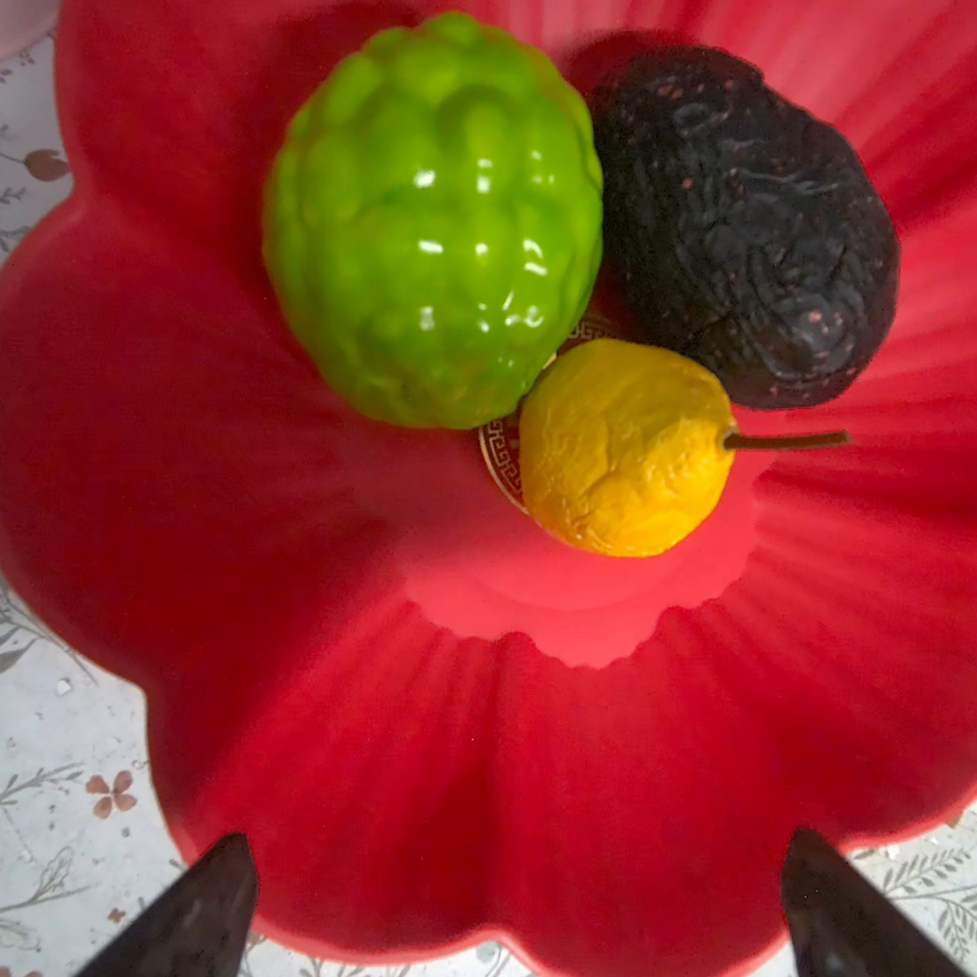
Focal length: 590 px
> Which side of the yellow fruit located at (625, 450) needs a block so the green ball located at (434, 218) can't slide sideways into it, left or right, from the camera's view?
left
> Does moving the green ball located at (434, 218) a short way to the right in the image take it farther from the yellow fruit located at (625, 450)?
no
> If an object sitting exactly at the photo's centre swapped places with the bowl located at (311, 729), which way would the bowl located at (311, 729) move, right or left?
right
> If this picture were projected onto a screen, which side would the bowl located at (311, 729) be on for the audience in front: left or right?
left
